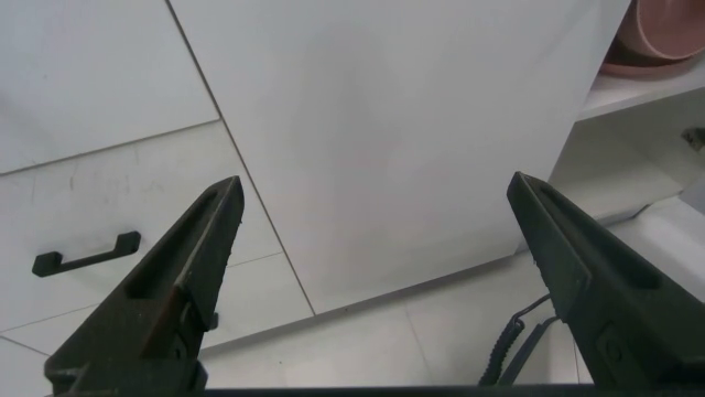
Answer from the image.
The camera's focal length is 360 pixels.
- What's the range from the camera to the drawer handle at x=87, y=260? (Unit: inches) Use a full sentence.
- The drawer handle at x=87, y=260 sits 14.7 inches from the camera.
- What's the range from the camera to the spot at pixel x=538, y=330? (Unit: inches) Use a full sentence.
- The spot at pixel x=538, y=330 sits 28.1 inches from the camera.
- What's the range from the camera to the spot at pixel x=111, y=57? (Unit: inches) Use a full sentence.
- The spot at pixel x=111, y=57 sits 10.1 inches from the camera.
